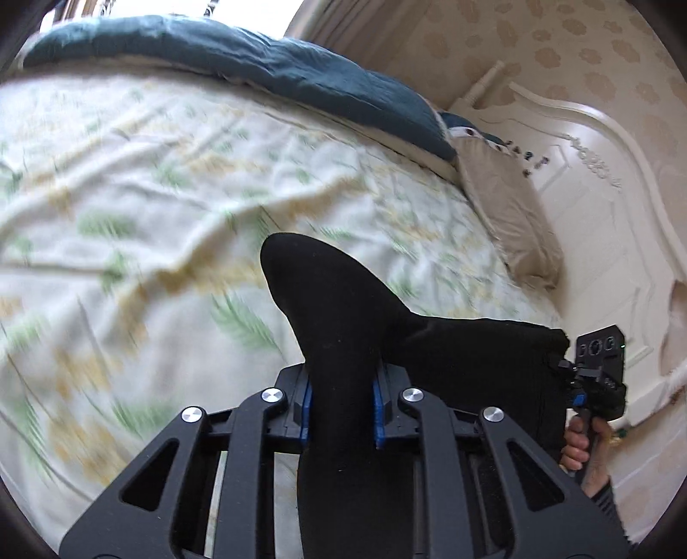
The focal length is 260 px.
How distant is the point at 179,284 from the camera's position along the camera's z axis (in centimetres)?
16.5

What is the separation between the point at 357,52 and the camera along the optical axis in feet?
3.361

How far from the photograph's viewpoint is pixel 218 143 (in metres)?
0.278

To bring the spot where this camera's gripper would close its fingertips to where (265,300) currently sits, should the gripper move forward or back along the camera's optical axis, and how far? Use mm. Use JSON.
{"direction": "forward", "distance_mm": 70}

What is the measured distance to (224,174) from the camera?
0.831ft

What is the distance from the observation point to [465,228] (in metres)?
0.546

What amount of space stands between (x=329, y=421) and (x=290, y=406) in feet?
0.057

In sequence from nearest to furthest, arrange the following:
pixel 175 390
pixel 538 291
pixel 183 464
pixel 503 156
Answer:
pixel 183 464, pixel 175 390, pixel 538 291, pixel 503 156

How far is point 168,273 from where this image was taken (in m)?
0.160

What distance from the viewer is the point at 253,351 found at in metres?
0.173

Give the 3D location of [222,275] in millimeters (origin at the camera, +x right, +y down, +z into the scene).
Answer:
(-93, -3, 191)

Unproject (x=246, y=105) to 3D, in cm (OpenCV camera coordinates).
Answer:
(-17.2, -30.7, 37.6)

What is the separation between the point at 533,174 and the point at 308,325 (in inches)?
44.33

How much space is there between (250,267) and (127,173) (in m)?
0.167

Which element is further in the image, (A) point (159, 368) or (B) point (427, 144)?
(B) point (427, 144)

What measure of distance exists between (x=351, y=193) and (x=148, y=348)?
320mm

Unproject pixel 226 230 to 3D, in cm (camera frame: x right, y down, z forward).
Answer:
(-10.0, -4.2, 21.0)

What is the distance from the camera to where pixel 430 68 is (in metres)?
1.069

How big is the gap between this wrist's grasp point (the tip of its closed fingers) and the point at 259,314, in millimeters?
88

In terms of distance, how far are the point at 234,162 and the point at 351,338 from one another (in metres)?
0.272

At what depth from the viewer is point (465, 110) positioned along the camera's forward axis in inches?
43.56

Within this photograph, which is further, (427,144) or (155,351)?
(427,144)

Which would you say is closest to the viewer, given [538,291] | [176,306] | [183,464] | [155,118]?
[183,464]

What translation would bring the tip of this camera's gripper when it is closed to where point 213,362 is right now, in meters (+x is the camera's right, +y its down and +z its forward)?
(-0.084, 0.019, 0.021)

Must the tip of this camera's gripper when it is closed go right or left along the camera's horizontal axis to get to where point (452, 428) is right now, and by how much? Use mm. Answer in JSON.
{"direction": "right", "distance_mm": 31}

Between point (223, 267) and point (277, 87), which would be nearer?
point (223, 267)

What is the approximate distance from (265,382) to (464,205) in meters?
0.662
